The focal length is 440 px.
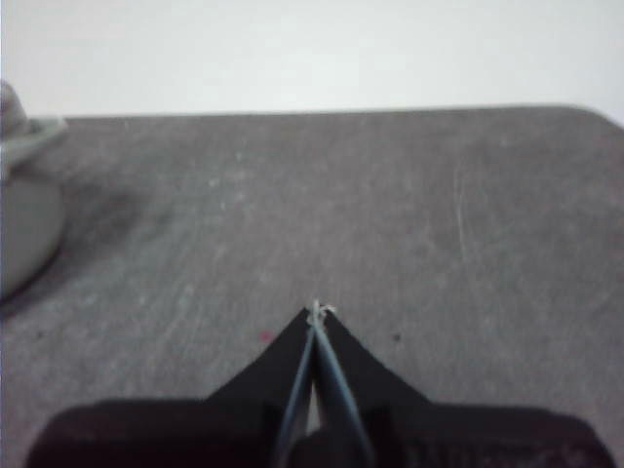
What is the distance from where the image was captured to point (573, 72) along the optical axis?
2.280 feet

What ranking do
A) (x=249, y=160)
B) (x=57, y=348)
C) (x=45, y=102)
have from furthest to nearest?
1. (x=45, y=102)
2. (x=249, y=160)
3. (x=57, y=348)

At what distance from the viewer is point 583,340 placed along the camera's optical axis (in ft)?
0.951

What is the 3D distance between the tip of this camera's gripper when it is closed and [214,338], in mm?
188

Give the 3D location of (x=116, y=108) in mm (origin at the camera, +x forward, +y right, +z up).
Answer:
(736, -339, 207)

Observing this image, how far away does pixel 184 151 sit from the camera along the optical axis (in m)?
0.596

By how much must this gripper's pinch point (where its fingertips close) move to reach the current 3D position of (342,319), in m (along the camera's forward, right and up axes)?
(0.180, 0.016, -0.036)

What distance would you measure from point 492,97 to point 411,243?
447 mm

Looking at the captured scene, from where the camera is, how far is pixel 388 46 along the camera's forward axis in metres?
0.680

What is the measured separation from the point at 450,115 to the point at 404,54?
4.74 inches

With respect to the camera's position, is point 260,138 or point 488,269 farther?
point 260,138

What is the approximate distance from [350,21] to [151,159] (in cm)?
35.7

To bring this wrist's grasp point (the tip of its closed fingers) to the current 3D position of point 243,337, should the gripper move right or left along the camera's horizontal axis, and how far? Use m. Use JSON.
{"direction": "left", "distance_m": 0.052}

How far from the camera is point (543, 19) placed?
655 millimetres

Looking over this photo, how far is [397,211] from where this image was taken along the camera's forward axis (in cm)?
44.2

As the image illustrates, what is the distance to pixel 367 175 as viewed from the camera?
514 millimetres

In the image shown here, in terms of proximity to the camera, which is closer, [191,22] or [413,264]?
[413,264]

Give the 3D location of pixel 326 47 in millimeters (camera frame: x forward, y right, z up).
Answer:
(682, 10, 287)

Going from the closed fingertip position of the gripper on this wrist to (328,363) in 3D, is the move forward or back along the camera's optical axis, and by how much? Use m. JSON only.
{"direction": "back", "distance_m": 0.034}

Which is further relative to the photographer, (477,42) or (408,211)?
(477,42)

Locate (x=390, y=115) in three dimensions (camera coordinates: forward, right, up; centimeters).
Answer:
(71.2, 11.4, 19.0)

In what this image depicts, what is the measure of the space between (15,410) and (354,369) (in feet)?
0.848

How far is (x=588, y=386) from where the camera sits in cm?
25.9

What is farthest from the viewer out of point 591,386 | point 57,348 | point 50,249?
point 50,249

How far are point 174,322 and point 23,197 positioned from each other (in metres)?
0.143

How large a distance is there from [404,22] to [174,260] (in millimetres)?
508

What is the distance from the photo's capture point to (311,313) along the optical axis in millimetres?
128
